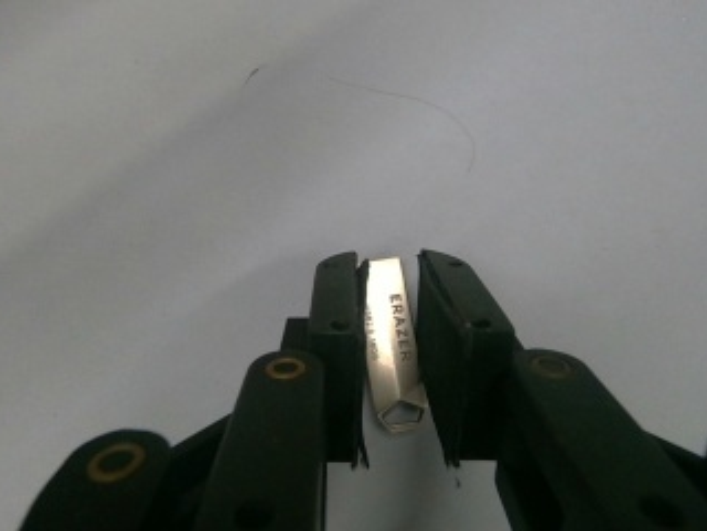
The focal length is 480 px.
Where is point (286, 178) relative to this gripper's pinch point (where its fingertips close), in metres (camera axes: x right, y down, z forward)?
(-0.023, -0.030, 0.008)

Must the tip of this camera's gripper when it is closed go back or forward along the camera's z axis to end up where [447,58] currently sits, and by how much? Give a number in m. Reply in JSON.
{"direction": "forward", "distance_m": 0.019}

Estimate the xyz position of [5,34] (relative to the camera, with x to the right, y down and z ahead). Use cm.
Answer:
(-10.0, -6.6, 13.3)

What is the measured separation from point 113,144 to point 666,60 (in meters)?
0.151

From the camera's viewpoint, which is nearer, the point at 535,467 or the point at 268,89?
the point at 535,467

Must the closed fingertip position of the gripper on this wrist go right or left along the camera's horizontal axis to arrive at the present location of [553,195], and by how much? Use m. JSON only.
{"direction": "right", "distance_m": 0.044}

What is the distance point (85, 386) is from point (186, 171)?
0.057 m

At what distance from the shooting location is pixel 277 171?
12.2 centimetres

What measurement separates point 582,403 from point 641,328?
0.064 m

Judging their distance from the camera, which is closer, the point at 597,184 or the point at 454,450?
the point at 454,450

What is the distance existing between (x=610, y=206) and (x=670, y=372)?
4.1 cm

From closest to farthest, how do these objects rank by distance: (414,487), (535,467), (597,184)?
(535,467)
(414,487)
(597,184)

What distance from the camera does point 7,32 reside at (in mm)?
134

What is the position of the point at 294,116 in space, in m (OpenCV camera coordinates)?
(-0.016, -0.040, 0.127)

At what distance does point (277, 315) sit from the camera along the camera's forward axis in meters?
0.112

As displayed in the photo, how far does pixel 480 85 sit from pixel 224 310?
3.53 inches

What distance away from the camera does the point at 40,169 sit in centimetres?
12.2

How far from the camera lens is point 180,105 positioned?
0.128 m

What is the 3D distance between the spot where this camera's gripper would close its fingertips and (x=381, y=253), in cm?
1.1

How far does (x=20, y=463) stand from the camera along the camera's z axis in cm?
10.2

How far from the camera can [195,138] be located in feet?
0.410

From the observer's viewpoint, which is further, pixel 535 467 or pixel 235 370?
pixel 235 370

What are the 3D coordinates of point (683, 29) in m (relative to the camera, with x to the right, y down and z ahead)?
(0.092, -0.066, 0.136)

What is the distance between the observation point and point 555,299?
0.114m

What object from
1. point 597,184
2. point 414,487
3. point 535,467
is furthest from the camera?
point 597,184

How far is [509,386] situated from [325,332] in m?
0.028

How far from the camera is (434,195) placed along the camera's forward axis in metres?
0.121
